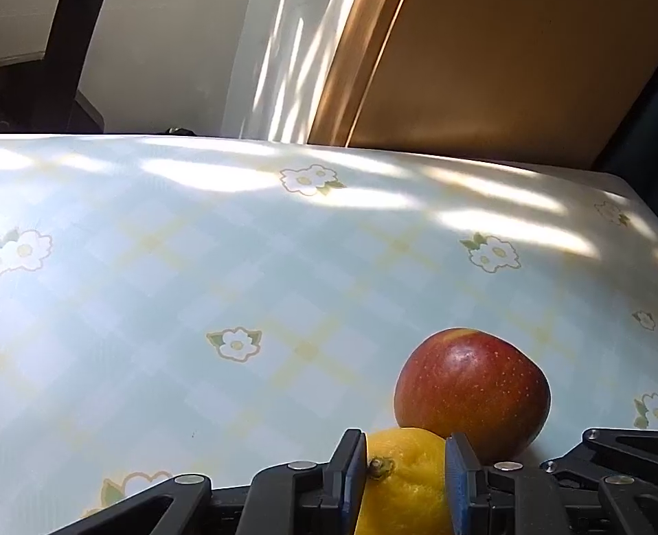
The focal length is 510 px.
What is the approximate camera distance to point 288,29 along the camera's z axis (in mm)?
623

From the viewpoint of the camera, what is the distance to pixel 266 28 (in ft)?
2.43

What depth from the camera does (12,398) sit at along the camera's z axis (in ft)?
0.65

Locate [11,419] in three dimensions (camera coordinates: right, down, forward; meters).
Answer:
(-0.145, 0.062, 0.190)

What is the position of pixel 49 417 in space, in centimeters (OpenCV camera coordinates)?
(-12.7, 6.2, 19.7)

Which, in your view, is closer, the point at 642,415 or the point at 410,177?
the point at 642,415

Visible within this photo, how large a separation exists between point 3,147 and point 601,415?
0.45 meters

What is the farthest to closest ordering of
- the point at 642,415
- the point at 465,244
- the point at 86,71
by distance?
the point at 86,71, the point at 465,244, the point at 642,415

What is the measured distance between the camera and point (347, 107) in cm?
42.7

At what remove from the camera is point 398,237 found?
0.34m

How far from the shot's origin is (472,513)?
9.6cm

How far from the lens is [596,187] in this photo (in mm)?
498

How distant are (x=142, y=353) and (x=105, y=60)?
0.86 meters

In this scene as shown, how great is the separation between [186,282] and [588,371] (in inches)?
9.87

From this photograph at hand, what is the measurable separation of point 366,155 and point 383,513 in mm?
310

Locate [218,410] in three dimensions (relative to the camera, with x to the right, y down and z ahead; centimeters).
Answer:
(-5.1, 6.3, 22.3)

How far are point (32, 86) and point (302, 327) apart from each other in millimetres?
589

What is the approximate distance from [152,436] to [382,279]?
0.16m

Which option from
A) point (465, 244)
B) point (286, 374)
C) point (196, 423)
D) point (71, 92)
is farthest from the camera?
point (71, 92)

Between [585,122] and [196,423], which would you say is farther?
[585,122]

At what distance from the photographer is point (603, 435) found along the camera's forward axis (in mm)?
197

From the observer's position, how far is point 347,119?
1.432ft

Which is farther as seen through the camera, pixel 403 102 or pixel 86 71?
pixel 86 71
